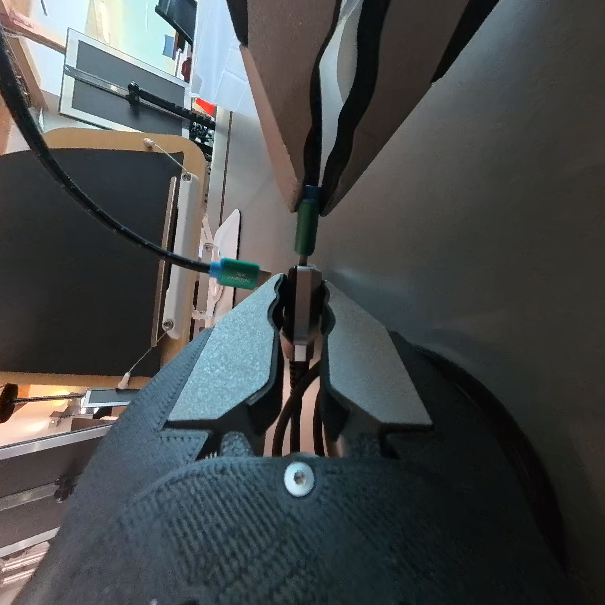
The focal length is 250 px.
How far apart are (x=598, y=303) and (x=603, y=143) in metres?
0.054

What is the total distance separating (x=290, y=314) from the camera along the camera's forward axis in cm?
12.6

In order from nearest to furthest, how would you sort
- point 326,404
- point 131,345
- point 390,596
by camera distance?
1. point 390,596
2. point 326,404
3. point 131,345

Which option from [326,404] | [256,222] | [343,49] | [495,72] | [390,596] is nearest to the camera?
[390,596]

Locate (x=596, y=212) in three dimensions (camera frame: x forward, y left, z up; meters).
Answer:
(0.085, -0.099, 0.030)

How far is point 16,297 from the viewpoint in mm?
314

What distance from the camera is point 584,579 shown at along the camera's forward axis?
7.9 centimetres

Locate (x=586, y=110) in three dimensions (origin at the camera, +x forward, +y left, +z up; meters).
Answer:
(0.090, -0.100, 0.068)

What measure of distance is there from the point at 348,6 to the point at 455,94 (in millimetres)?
171

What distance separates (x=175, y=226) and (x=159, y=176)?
2.84 inches

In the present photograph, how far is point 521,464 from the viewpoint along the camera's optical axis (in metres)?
0.092

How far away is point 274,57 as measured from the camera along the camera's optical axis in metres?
0.076

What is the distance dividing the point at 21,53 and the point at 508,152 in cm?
743.2

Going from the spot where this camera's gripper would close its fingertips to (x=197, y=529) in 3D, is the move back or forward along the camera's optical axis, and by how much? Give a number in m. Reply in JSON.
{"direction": "back", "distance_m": 0.109}

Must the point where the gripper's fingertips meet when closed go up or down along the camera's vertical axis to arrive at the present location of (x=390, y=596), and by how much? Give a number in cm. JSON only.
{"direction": "down", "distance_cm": 5.9}

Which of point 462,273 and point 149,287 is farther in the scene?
point 149,287

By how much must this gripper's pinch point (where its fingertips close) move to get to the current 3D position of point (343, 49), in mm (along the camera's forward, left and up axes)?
(58, -34, 194)

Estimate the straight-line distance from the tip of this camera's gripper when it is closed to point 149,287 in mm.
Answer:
245

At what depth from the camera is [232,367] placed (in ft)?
0.257

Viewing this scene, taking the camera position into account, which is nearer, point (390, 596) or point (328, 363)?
point (390, 596)

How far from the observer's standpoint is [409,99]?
89 millimetres

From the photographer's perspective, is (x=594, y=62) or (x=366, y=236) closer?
(x=594, y=62)

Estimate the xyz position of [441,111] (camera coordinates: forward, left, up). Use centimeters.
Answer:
(13.6, -7.5, 10.3)

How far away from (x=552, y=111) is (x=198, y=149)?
372 mm

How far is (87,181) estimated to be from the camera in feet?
1.082

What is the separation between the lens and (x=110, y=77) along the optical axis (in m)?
0.712

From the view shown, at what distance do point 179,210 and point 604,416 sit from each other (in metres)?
0.376
